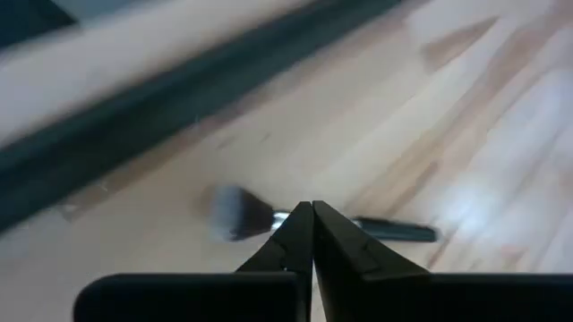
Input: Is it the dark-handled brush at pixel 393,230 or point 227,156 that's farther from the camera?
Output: the dark-handled brush at pixel 393,230
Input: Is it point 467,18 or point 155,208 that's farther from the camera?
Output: point 467,18
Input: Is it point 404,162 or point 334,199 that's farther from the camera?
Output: point 404,162
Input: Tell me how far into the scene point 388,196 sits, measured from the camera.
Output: approximately 163 millimeters
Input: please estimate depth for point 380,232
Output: approximately 152 millimeters
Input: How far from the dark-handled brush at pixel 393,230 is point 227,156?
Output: approximately 98 millimeters
